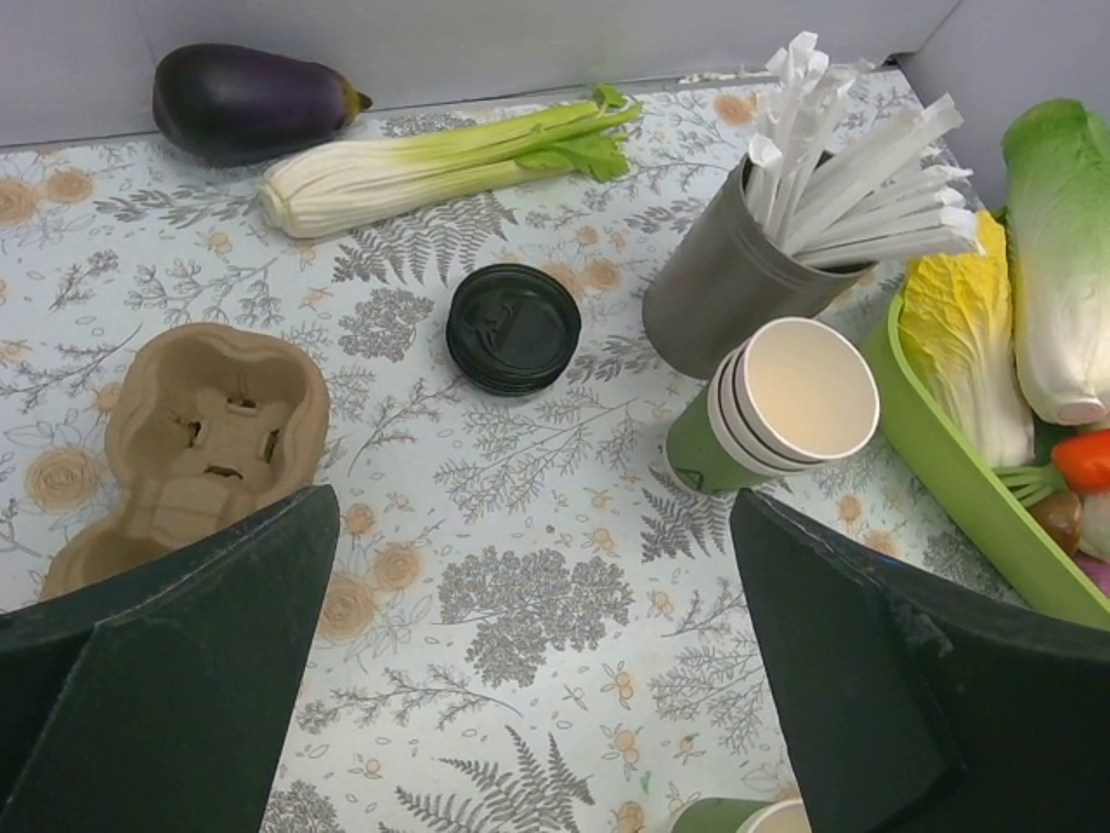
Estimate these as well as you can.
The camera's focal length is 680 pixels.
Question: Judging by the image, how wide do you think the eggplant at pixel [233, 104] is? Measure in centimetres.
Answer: 7.2 cm

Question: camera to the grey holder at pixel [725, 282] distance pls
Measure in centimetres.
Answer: 44.9 cm

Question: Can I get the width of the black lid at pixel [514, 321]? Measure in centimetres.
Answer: 9.0 cm

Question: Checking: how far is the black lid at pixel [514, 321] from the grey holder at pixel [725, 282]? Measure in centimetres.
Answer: 14.7 cm

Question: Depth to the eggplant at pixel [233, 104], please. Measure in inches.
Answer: 17.9 in

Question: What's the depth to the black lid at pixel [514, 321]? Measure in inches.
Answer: 19.1 in

